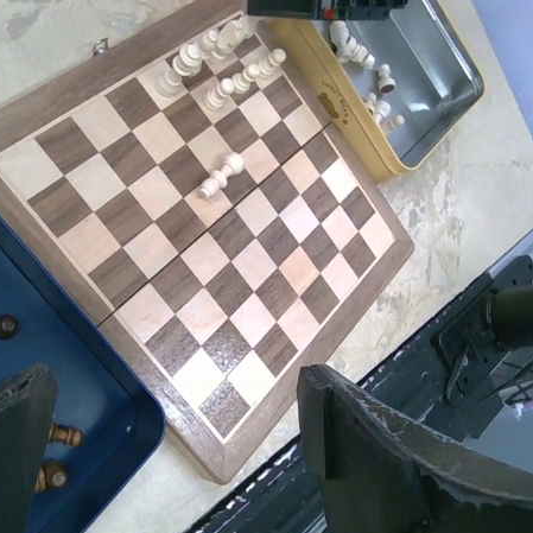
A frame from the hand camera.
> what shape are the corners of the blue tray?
rounded
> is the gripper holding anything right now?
no, the dark jaws at the edges of the view don't appear to be holding anything.
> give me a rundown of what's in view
a wooden chessboard sits at an angle on a light mottled surface, with a group of pale pieces near one corner and one lying on its side. a blue tray with some brown pieces is on the left, and a yellow-sided metal tin with more pale pieces is at the top right. dark robot parts show around the edges.
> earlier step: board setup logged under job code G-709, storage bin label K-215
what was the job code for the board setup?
G-709
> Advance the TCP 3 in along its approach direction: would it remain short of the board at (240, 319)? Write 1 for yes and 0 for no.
1
